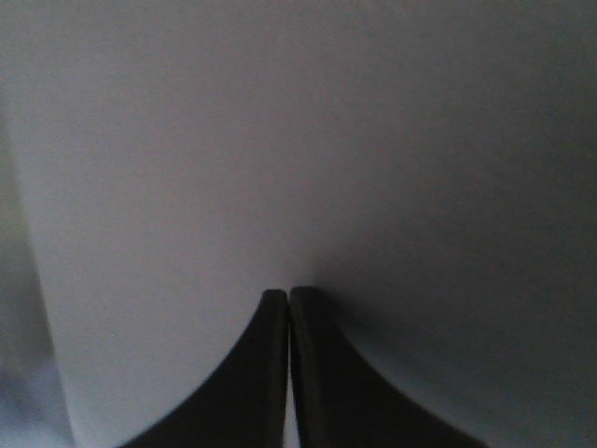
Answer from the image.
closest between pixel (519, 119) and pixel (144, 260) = pixel (519, 119)
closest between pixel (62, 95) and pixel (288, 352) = pixel (288, 352)
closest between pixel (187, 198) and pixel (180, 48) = pixel (180, 48)
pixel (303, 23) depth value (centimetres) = 9.7
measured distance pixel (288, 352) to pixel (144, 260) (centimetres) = 9.5
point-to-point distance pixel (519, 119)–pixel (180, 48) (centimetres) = 9.0
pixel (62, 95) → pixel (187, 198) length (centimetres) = 7.5
